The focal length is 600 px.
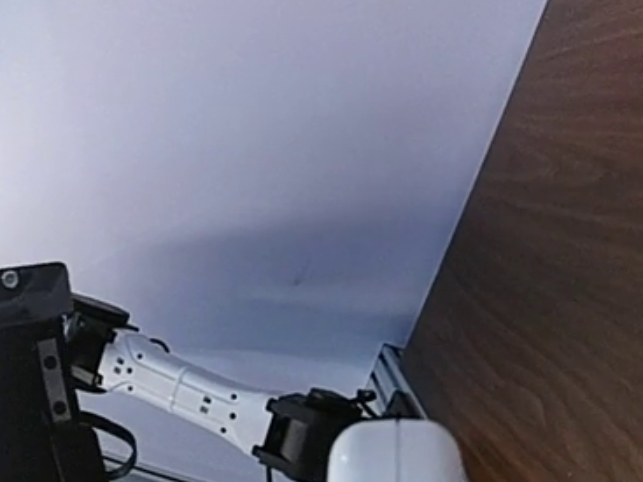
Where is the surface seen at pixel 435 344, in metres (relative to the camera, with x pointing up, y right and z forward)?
(-0.112, 0.123, 0.629)

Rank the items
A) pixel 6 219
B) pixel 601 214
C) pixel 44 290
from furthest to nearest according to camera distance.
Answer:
pixel 6 219 → pixel 601 214 → pixel 44 290

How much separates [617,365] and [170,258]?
53.1cm

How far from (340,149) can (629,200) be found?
38.7 cm

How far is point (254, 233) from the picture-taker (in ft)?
2.36

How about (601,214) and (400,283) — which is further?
(400,283)

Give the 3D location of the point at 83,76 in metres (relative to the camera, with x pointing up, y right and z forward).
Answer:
(0.198, -0.289, 0.663)

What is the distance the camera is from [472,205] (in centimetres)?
66.5

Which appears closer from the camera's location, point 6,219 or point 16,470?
point 16,470

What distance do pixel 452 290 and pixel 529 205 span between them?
14.5 cm

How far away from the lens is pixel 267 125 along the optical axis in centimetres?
69.5

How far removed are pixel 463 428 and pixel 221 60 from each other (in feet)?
1.59

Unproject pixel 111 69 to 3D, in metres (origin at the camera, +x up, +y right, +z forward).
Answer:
(0.205, -0.253, 0.664)

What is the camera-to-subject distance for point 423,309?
0.70 m

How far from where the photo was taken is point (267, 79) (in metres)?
0.69

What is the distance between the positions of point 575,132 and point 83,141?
547 mm

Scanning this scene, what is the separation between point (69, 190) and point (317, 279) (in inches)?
12.98

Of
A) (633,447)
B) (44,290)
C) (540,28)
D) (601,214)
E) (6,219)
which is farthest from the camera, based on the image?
(6,219)

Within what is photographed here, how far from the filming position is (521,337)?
468mm

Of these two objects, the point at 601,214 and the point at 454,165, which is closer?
the point at 601,214

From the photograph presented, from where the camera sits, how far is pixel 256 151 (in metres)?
0.70

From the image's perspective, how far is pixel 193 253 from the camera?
2.349 feet

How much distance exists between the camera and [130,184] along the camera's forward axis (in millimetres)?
693
